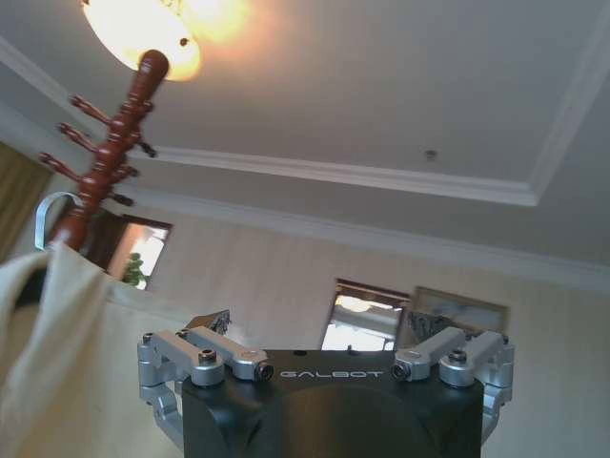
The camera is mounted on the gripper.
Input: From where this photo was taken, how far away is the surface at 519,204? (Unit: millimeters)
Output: 2638 millimeters.
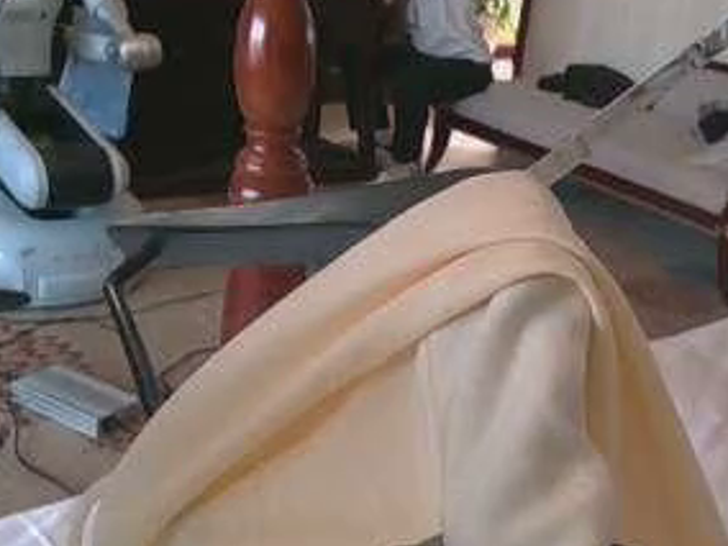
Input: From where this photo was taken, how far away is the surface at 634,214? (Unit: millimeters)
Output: 4077 millimeters.
